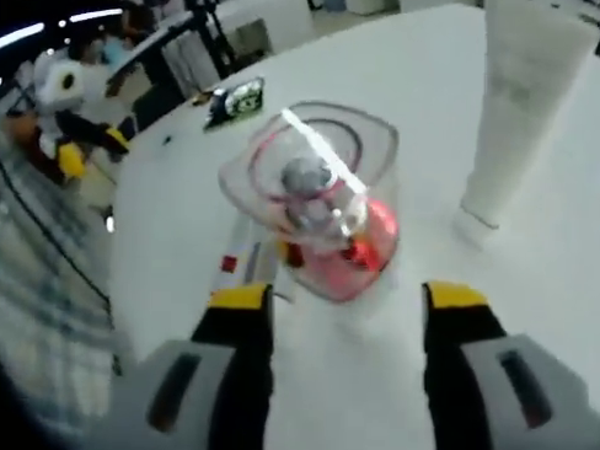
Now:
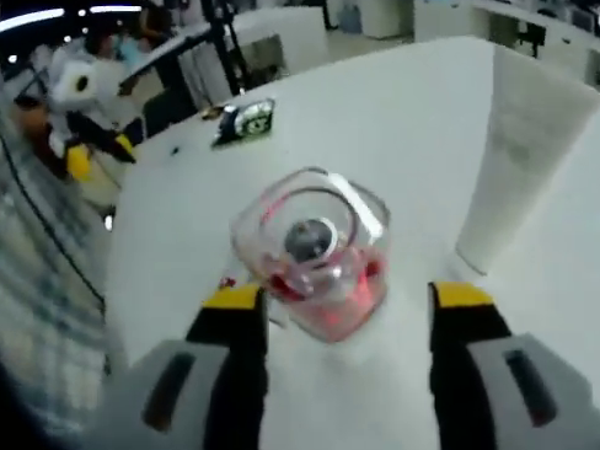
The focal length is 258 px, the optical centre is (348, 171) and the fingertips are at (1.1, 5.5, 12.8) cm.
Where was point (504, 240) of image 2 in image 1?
[511, 188]
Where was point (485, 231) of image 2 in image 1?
[489, 183]
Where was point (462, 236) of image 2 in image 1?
[467, 193]
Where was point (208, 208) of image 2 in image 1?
[204, 191]
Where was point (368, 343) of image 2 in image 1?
[379, 318]
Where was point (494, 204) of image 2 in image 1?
[498, 152]
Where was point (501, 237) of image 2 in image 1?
[506, 187]
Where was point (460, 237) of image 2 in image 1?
[464, 195]
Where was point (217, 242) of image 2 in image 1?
[215, 228]
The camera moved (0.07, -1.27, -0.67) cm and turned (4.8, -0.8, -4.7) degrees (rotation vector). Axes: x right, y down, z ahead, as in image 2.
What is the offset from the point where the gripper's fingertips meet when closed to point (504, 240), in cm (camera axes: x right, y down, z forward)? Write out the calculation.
Same point in image 1: (511, 188)
Lens distortion: too large to triangulate
Depth by eye ≈ 14.2 cm
Right of the camera ≈ 10.2 cm
Down from the camera ≈ 4.5 cm
Offset = (right, down, depth) - fingertips = (10.2, 4.5, 14.2) - (1.1, 5.5, 12.8) = (9.1, -1.0, 1.4) cm
Is that point where the fingertips would close? no
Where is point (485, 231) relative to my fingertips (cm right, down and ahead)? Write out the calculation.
Same point in image 1: (489, 183)
Lens distortion: too large to triangulate
Depth by eye ≈ 15.1 cm
Right of the camera ≈ 9.1 cm
Down from the camera ≈ 4.0 cm
Offset = (right, down, depth) - fingertips = (9.1, 4.0, 15.1) - (1.1, 5.5, 12.8) = (8.0, -1.5, 2.3) cm
Is that point where the fingertips would close? no
